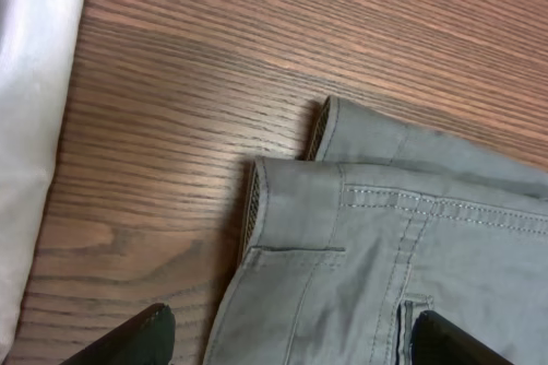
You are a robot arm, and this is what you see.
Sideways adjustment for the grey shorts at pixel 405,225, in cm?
Right 5.8 cm

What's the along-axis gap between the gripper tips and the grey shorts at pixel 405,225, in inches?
3.6 in

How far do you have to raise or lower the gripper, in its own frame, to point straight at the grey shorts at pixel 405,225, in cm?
Down 2.3 cm

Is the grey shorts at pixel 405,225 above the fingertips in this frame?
Yes

